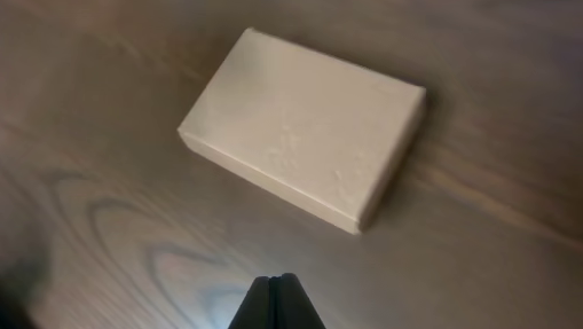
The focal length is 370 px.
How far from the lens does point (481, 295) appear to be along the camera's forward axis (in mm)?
365

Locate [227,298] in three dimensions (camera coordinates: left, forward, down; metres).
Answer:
(0.072, 0.411, 0.150)

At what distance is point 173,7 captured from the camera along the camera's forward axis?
22.78 inches

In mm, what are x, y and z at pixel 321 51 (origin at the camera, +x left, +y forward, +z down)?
(-39, 495, -151)

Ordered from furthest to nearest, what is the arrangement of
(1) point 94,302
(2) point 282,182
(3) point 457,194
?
(1) point 94,302, (3) point 457,194, (2) point 282,182

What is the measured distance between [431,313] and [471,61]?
0.291 m

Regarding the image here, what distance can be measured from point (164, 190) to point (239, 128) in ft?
0.577

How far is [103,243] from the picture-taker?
1.525 feet

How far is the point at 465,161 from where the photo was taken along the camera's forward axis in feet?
1.346

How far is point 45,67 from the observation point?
0.595 meters

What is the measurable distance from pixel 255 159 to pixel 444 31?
11.92 inches

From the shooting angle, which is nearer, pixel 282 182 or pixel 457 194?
pixel 282 182

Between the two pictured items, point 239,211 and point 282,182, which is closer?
point 282,182

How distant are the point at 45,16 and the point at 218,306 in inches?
23.56

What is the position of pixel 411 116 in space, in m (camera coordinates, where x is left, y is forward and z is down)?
(-0.106, 0.334, -0.043)

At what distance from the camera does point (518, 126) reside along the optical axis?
0.412 metres

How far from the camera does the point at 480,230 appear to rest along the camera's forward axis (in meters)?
0.384

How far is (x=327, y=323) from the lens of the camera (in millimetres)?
383

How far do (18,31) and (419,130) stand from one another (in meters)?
0.699

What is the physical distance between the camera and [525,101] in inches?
16.49

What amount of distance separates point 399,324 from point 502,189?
17.5 cm

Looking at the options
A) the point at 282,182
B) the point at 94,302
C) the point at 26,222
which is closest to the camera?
the point at 282,182

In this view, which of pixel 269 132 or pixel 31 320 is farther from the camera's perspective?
pixel 31 320
